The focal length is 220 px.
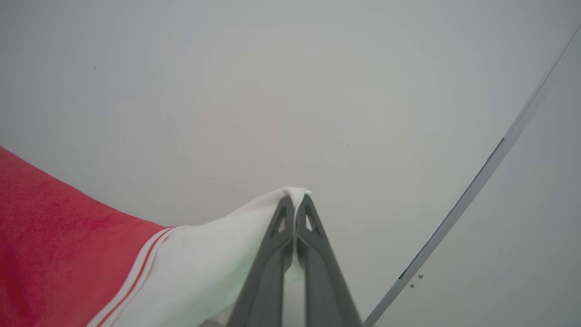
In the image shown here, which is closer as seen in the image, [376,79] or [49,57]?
[376,79]

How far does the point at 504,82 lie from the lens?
1.127 feet

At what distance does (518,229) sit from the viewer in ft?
1.511

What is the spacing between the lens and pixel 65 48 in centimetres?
43.9

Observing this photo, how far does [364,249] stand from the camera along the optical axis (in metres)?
0.491

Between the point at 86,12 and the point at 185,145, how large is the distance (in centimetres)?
30.8

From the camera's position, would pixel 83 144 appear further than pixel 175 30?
Yes

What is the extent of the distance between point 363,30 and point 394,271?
48.9 centimetres

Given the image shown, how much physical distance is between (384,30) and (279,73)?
0.584ft

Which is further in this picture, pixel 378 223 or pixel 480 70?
pixel 378 223

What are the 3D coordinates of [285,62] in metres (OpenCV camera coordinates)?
(-0.008, -0.172, 0.382)

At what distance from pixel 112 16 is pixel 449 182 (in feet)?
2.273

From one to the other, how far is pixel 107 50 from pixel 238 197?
0.391 metres

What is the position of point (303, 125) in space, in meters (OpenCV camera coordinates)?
(0.025, -0.070, 0.415)

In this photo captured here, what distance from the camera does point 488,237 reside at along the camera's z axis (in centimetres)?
47.9

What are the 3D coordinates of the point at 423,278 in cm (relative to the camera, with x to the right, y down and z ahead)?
(32.9, 28.3, 55.0)

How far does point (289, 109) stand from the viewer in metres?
0.409

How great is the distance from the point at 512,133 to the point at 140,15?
684 millimetres

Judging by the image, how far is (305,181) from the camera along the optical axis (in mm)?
455

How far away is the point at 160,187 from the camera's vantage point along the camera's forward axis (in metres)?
0.525

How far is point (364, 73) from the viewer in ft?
1.213
